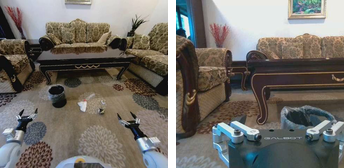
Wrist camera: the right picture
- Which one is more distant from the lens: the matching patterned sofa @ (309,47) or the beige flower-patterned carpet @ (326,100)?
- The matching patterned sofa
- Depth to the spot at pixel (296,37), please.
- 2.79 meters
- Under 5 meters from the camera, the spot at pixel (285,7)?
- Yep
